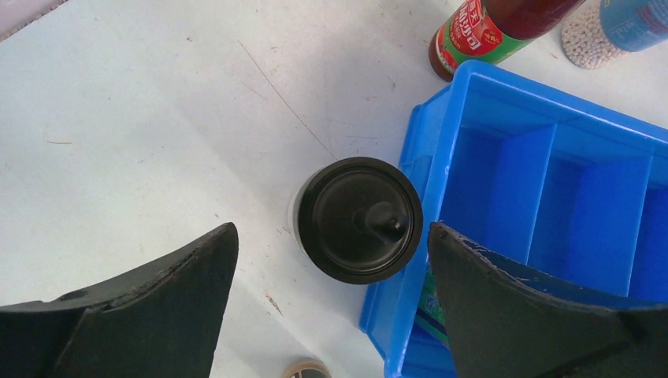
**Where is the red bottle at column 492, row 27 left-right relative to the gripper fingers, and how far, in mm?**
Maybe 102 mm right.

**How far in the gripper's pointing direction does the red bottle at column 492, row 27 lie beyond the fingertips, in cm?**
Approximately 14 cm.

